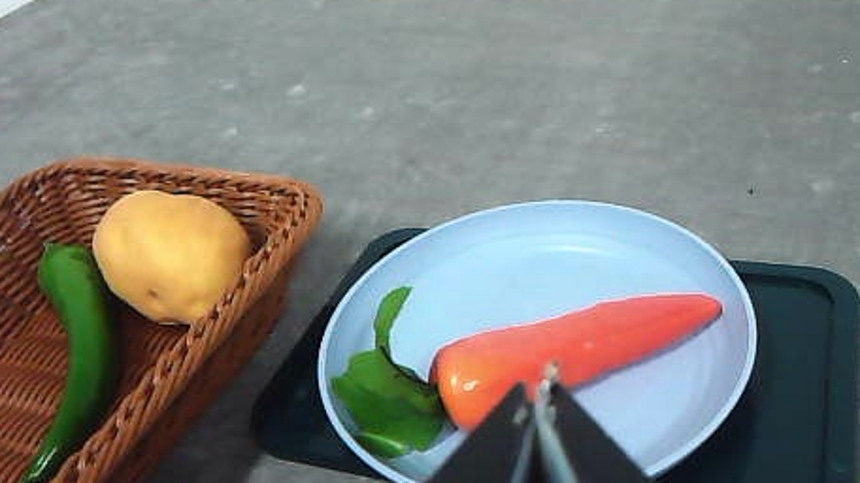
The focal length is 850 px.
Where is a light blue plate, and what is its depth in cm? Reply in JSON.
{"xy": [542, 255], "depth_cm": 45.5}
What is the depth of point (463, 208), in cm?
52.0
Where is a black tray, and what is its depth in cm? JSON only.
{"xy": [793, 434], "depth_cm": 35.4}
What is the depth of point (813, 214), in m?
0.475
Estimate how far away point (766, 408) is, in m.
0.367
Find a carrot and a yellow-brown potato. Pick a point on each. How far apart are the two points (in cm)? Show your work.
Carrot: at (568, 346), depth ~ 36.7 cm
Yellow-brown potato: at (170, 255), depth ~ 40.1 cm
Offset in the image plane ~ 19.0 cm
Depth offset = 40.1 - 36.7 = 3.4 cm
Distance = sqrt(offset in the image plane**2 + depth offset**2) = sqrt(19.0**2 + 3.4**2) = 19.3 cm
